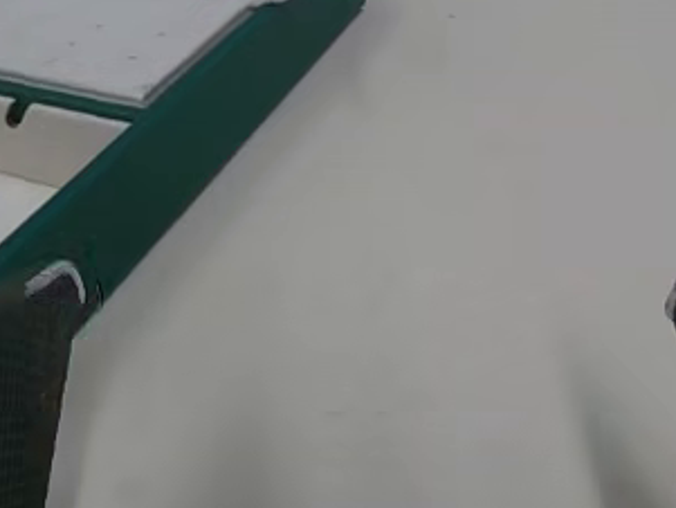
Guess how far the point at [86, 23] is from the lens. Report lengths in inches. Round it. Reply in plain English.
Looking through the camera, the point at [86, 23] is about 7 in away.

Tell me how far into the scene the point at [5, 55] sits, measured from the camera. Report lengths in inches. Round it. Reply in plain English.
In camera coordinates, the point at [5, 55] has a depth of 7 in.

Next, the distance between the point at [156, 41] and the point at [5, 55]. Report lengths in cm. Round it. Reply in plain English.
Measured point to point, the point at [156, 41] and the point at [5, 55] are 3 cm apart.

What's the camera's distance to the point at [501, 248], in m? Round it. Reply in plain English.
In camera coordinates, the point at [501, 248] has a depth of 0.16 m.

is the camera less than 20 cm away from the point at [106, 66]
yes

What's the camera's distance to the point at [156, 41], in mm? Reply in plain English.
From where the picture was taken, the point at [156, 41] is about 175 mm away.

